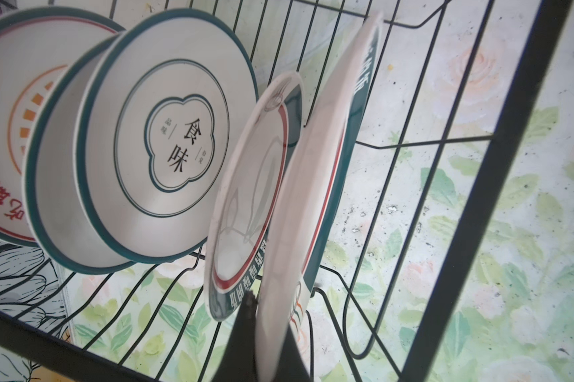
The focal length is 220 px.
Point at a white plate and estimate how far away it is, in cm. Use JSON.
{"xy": [171, 96], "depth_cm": 14.6}
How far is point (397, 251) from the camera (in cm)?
26.5
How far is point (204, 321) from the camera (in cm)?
29.3
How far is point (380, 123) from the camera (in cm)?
25.6
